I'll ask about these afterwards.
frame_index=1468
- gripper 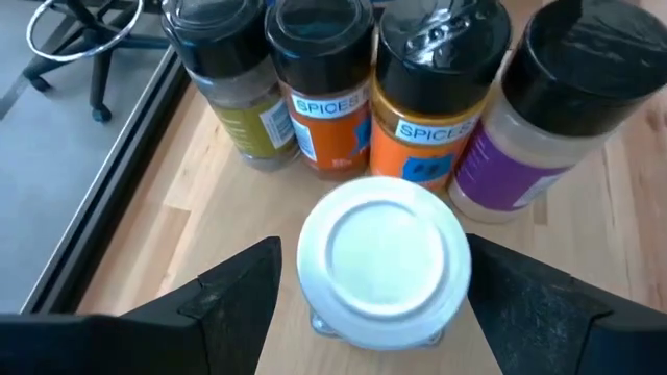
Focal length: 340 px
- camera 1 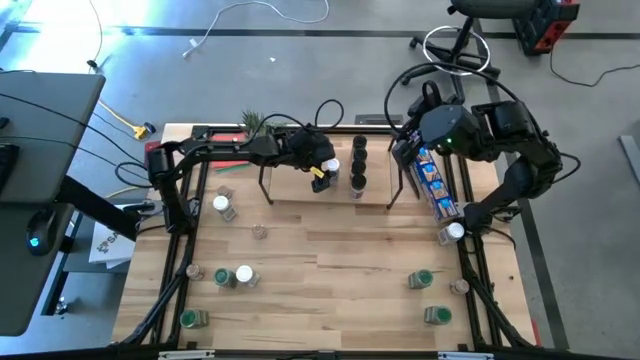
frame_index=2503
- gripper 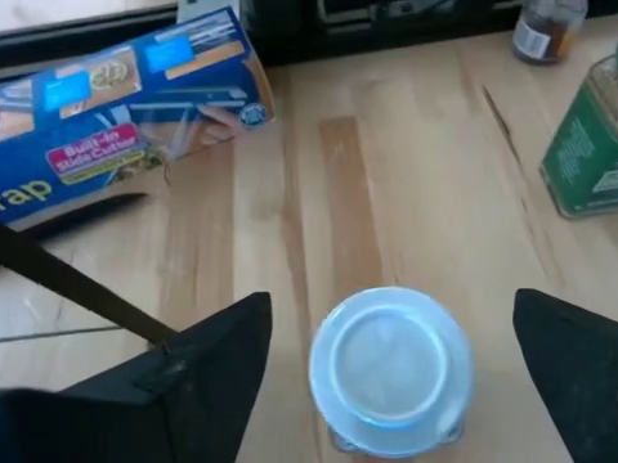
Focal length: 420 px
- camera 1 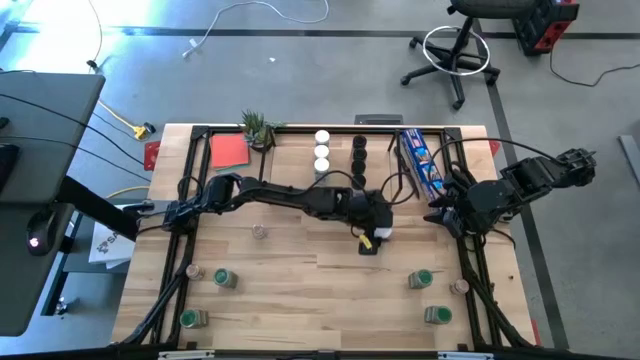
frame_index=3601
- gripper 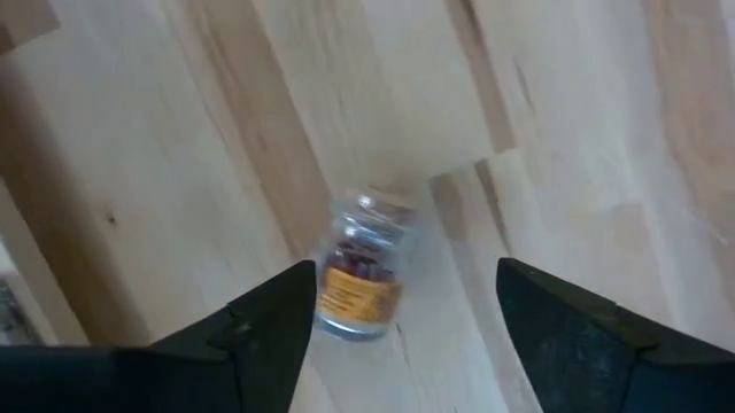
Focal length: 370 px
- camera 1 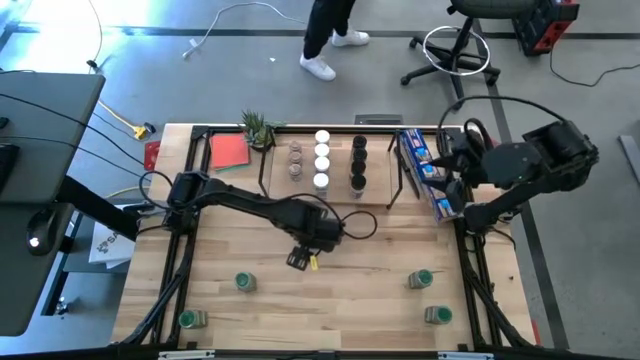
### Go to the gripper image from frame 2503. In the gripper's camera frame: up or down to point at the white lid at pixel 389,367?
It has to go down to point at the white lid at pixel 389,367.

